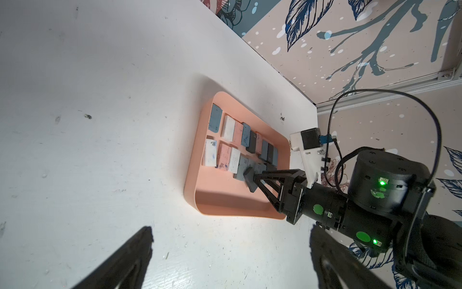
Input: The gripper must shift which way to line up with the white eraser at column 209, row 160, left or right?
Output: Left
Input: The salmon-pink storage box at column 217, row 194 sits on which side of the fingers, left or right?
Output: Left
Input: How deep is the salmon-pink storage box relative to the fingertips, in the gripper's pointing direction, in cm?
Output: Approximately 16.0 cm
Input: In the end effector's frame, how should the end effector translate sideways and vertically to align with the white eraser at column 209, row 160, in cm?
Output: 3.5 cm left; 6.6 cm down
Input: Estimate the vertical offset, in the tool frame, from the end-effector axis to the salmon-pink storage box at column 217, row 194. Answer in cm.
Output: 12.5 cm down
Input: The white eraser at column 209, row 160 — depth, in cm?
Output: Approximately 28.0 cm
